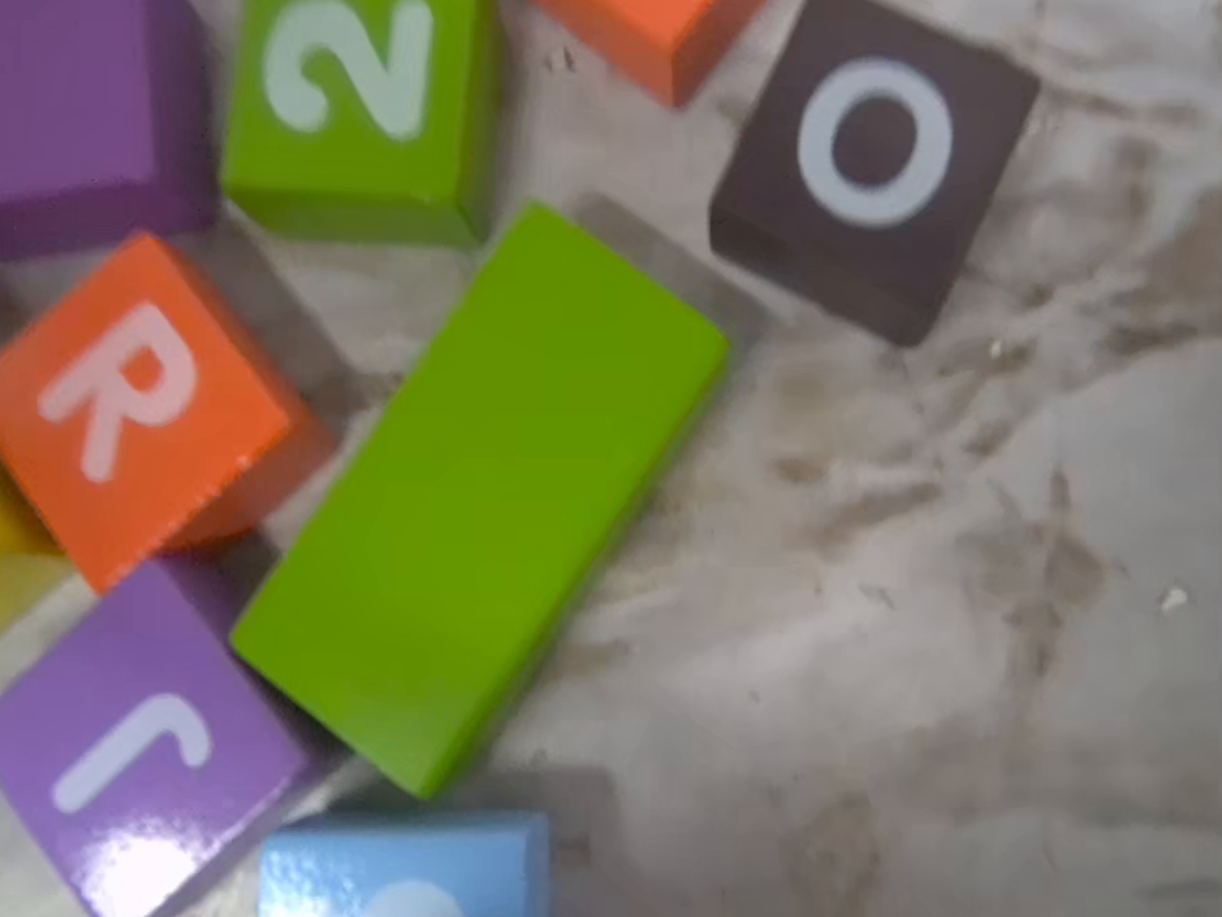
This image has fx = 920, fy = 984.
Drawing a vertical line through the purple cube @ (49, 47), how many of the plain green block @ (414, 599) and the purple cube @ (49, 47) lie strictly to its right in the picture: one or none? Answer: one
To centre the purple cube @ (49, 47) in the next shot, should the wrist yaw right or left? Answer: left
